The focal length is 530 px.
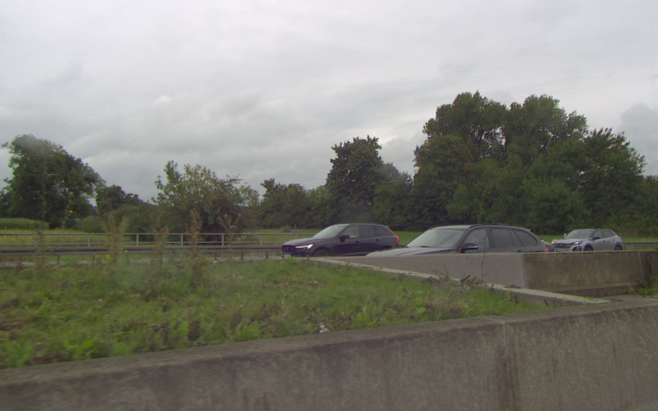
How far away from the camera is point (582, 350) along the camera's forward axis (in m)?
3.32

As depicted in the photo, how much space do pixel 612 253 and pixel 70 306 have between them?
411 inches

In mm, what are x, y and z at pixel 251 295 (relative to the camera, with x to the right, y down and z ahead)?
(-559, 623, 3803)

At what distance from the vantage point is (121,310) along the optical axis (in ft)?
10.3

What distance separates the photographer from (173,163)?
1945 inches

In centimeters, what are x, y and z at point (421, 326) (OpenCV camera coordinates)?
(51, 64, 298)

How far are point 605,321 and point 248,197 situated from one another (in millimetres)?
49767

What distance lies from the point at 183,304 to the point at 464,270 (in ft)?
19.5

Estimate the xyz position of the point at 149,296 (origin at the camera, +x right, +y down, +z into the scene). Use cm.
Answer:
(-123, 60, 357)

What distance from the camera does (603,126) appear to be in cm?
7879

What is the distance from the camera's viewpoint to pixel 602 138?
78474 millimetres

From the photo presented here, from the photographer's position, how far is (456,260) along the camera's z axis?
27.6ft

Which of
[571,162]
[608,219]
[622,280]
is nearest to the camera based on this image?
[622,280]

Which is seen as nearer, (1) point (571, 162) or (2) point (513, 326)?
(2) point (513, 326)

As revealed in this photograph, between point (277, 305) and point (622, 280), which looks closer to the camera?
point (277, 305)

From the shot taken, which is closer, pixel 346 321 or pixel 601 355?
pixel 346 321

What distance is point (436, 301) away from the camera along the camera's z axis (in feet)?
10.9

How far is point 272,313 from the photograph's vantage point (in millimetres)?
3110

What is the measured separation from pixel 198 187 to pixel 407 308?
44199 millimetres

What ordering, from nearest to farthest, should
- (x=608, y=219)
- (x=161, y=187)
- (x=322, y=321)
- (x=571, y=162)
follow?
(x=322, y=321) < (x=161, y=187) < (x=608, y=219) < (x=571, y=162)

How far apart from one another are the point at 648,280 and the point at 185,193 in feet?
134

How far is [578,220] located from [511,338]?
76310mm

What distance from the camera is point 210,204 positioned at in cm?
4920
